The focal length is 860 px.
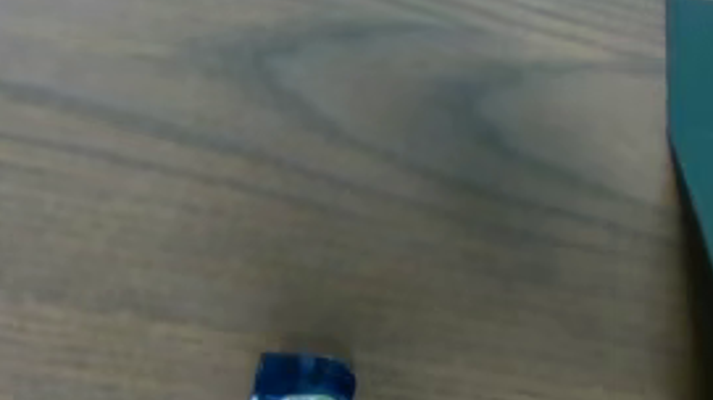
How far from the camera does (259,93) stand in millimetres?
351

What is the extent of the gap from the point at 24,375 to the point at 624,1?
0.284 m

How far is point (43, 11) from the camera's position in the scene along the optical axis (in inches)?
14.37

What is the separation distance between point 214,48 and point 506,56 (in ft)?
0.388

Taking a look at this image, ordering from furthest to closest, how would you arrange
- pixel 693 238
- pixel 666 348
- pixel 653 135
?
pixel 653 135 > pixel 693 238 > pixel 666 348

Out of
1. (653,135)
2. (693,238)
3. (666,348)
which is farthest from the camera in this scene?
(653,135)

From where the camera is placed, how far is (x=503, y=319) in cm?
30.7

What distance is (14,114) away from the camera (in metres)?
0.343

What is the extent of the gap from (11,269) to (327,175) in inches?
4.37

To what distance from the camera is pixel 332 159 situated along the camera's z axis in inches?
13.28

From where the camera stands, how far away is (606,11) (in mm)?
378

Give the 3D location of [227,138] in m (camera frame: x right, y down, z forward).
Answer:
(-0.046, -0.023, 0.340)

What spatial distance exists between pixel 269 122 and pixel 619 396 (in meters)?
0.168

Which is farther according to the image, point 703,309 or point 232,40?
point 232,40

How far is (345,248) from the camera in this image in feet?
1.049

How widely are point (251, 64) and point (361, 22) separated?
50mm

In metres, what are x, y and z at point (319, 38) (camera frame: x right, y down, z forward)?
(-0.013, -0.066, 0.364)

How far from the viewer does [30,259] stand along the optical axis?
316 millimetres

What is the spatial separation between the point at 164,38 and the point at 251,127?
0.053 m

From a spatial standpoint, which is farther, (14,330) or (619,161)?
(619,161)

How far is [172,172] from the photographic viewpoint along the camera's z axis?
1.092ft

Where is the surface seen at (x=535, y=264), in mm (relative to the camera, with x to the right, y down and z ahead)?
(68, 24, 318)

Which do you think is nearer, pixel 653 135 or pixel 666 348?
pixel 666 348
